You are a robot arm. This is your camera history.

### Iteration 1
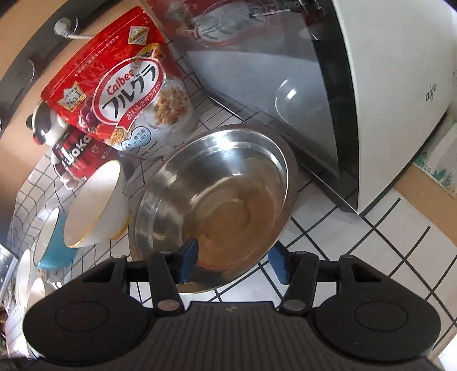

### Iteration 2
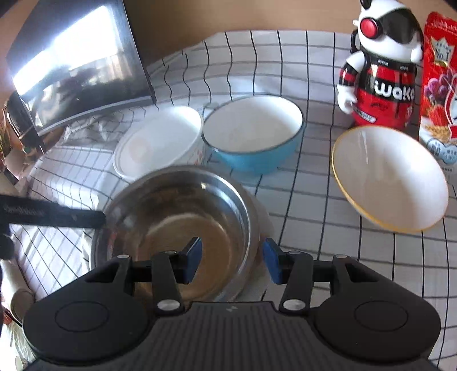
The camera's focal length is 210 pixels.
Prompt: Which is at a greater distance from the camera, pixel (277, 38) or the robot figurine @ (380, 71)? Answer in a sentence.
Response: That would be pixel (277, 38).

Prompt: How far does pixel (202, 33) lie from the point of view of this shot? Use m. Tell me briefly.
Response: Close to 0.326 metres.

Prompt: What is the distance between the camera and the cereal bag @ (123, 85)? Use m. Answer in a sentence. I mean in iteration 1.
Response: The camera is 0.287 metres from the cereal bag @ (123, 85).

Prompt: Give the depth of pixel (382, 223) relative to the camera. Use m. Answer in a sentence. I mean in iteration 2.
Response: It's 0.154 metres away.

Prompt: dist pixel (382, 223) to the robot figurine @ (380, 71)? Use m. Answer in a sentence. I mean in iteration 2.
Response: My estimate is 0.182 metres.

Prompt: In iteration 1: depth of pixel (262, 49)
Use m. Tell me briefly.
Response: 0.114 metres from the camera.

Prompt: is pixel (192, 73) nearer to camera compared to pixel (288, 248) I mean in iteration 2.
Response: No.

